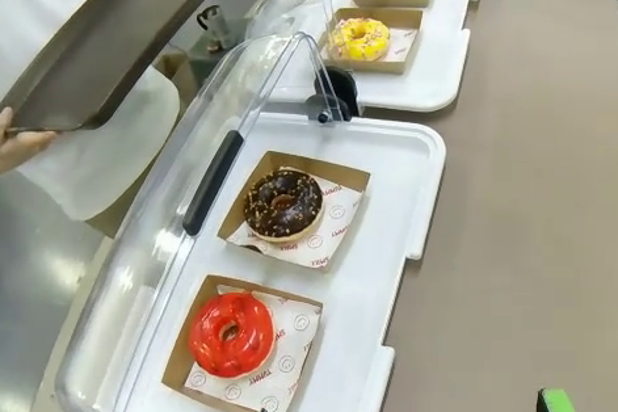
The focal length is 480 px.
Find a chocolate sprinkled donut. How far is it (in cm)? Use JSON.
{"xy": [284, 201], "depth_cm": 53.7}
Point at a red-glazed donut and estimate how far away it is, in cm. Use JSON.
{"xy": [231, 331], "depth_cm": 47.4}
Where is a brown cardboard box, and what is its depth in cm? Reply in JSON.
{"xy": [179, 365], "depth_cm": 47.5}
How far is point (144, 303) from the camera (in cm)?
32.3
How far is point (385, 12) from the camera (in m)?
0.669
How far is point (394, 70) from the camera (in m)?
0.616
